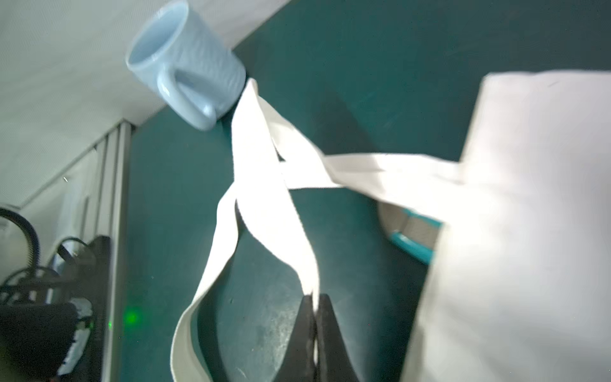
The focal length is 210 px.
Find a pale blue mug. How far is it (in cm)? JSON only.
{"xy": [179, 59], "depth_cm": 20.9}
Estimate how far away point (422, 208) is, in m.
0.138
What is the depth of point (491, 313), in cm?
11.3
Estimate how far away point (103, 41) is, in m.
0.295
